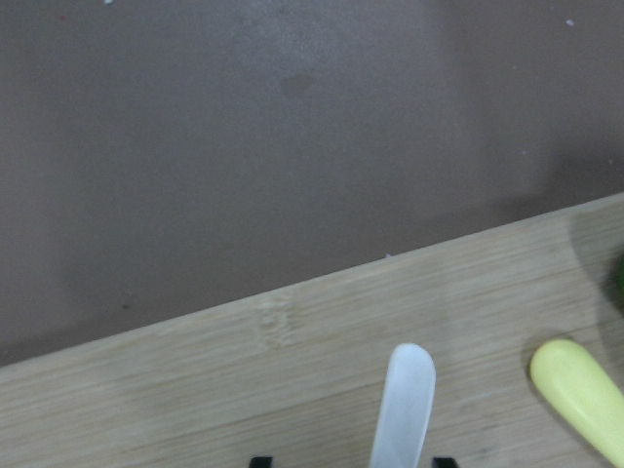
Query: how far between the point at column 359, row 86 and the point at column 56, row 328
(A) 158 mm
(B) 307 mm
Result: (A) 158 mm
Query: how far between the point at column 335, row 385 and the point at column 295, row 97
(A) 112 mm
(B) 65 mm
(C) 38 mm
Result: (A) 112 mm
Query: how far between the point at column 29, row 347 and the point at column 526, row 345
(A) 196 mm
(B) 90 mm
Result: (A) 196 mm
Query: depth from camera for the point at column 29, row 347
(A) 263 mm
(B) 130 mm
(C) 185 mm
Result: (C) 185 mm
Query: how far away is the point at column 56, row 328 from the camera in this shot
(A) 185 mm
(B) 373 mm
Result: (A) 185 mm
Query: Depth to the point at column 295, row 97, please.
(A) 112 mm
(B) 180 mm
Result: (B) 180 mm
